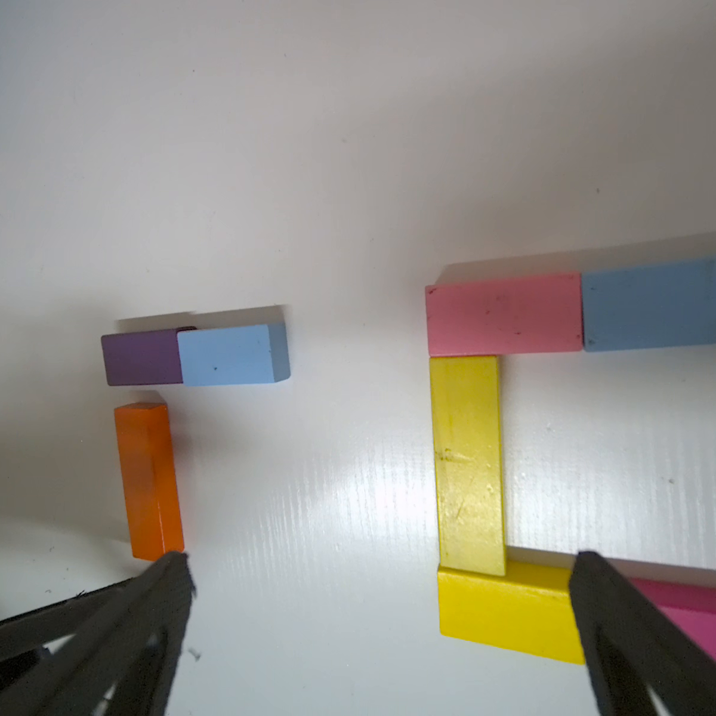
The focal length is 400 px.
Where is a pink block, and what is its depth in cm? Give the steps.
Location: (502, 314)
Edge pixels: (427, 318), (582, 311)
Size in pixels = sqrt((582 - 427)^2 + (318 - 311)^2) = 155 px
True size: about 5.9 cm
Depth = focal length * true size / size in pixels = 400 * 5.9 / 155 = 15.2 cm
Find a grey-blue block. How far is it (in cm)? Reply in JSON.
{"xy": [684, 299], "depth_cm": 14.1}
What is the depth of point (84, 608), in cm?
17.0
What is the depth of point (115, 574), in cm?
27.2
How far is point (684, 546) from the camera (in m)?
0.161
